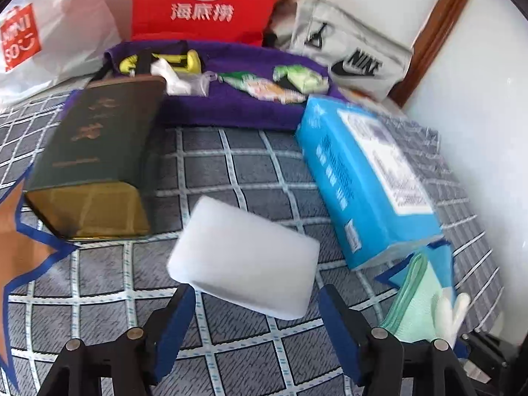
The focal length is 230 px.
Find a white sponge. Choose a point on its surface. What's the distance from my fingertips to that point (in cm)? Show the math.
Where the fingertips would meet: pixel (256, 289), depth ≈ 13.1 cm
White sponge: pixel (246, 261), depth ≈ 12.1 cm
Ahead = object depth - fingertip depth = 12.1 - 13.1 = -1.0 cm
Right of the fingertips ≈ -0.6 cm
Down from the fingertips ≈ -1.8 cm
Total distance = √(ahead² + right² + down²) = √((-1.0)² + (-0.6)² + (-1.8)²) = 2.1 cm
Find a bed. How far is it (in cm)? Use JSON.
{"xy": [261, 361], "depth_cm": 12.2}
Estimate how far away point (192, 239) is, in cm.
11.9
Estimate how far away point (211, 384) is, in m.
0.108
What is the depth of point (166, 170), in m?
0.171
